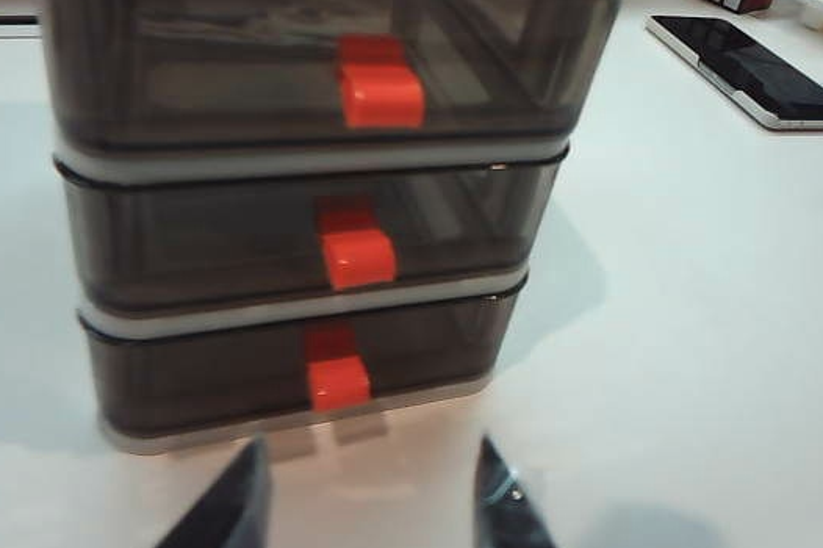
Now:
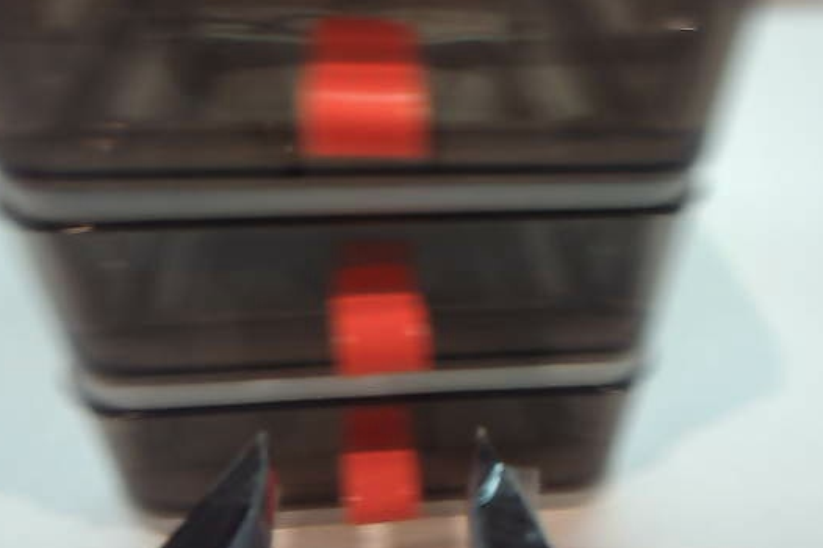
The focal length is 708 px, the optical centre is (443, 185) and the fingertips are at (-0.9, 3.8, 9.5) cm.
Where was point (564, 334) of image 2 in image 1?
[475, 256]
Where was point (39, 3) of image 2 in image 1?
[118, 22]
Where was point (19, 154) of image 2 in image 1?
[97, 131]
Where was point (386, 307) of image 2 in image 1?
[364, 240]
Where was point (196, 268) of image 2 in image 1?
[195, 222]
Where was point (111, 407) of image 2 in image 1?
[124, 337]
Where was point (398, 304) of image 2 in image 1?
[373, 237]
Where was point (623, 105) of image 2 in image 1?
[522, 91]
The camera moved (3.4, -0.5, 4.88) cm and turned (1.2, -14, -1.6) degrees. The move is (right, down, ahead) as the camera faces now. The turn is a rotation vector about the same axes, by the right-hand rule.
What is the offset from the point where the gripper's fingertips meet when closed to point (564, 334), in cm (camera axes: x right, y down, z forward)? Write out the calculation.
In image 1: (475, 256)
Lens distortion: small
Corrected for the turn = (475, 256) rotated by (-1.2, 14, 1.6) degrees = (652, 278)
Parallax in x = 652 − 564 = 88 px
Pixels from centre = 652 − 443 = 209 px
Depth = (focal length × move right − pixels from centre × move ahead) / parallax = (708 × 3.4 − 209 × 4.88) / 88 = (2407.2 − 1019.92) / 88 = 1387.28 / 88 = 15.8 cm
Right of the camera = (x − centre x) × depth / focal length = (564 − 443) × 15.8 / 708 = 2.7 cm
Down from the camera = (y − centre y) × depth / focal length = (334 − 185) × 15.8 / 708 = 3.3 cm
From the fingertips = (right, down, depth) − fingertips = (2.7, 3.3, 15.8) − (-0.9, 3.8, 9.5) = (3.6, -0.5, 6.3) cm
Between the fingers? no
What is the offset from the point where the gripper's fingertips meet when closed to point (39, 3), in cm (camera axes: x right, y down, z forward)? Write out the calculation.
In image 1: (118, 22)
Lens distortion: small
Corrected for the turn = (118, 22) rotated by (-1.2, 14, 1.6) degrees = (315, 43)
Parallax in x = 315 − 39 = 276 px
Pixels from centre = 315 − 443 = -128 px
Depth = (focal length × move right − pixels from centre × move ahead) / parallax = (708 × 3.4 − (-128) × 4.88) / 276 = (2407.2 − (-624.64)) / 276 = 3031.84 / 276 = 11.0 cm
Right of the camera = (x − centre x) × depth / focal length = (39 − 443) × 11.0 / 708 = -6.3 cm
Down from the camera = (y − centre y) × depth / focal length = (3 − 185) × 11.0 / 708 = -2.8 cm
From the fingertips = (right, down, depth) − fingertips = (-6.3, -2.8, 11.0) − (-0.9, 3.8, 9.5) = (-5.4, -6.6, 1.5) cm
Between the fingers? no
